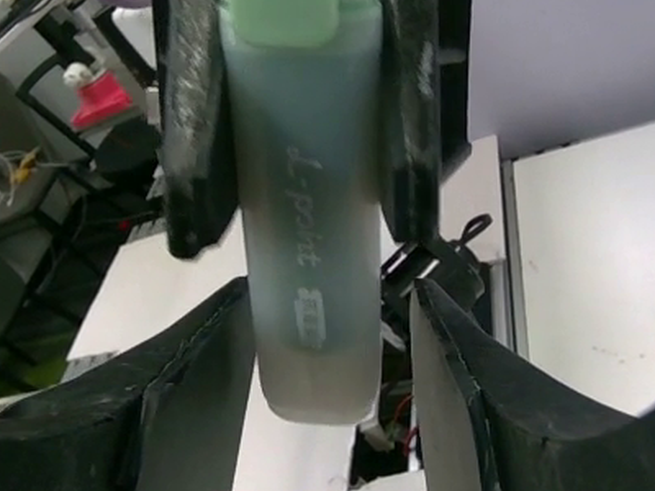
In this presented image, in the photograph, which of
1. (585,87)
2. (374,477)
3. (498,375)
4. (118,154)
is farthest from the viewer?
(118,154)

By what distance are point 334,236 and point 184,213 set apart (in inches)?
1.07

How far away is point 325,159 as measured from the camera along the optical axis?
0.317 feet

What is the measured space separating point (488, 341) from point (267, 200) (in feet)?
0.138

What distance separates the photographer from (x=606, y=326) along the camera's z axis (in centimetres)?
53.0

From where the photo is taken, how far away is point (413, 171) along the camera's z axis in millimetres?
84

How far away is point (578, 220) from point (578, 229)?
0.013 m

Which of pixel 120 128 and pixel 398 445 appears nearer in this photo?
pixel 398 445

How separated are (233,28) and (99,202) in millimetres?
3049

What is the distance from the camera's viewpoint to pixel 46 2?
2.584 feet

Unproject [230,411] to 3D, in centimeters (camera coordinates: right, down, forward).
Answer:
(-1.8, 3.1, 12.2)

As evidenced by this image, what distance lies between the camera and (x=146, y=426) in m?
0.077

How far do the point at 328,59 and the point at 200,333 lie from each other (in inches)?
1.95

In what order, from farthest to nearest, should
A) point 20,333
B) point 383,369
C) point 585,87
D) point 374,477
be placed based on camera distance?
point 20,333
point 585,87
point 383,369
point 374,477

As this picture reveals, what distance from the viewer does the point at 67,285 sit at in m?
2.697

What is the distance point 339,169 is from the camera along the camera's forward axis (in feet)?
0.321

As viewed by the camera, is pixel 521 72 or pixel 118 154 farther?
pixel 118 154

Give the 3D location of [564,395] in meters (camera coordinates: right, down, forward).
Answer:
(0.030, 0.019, 0.082)

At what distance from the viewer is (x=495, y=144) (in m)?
0.736

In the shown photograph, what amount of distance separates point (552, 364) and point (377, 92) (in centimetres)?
49.1

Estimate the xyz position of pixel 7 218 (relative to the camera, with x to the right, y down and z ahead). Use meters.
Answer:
(-1.180, -0.102, 2.413)

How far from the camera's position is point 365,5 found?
8.7 cm

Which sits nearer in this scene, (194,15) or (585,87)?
(194,15)
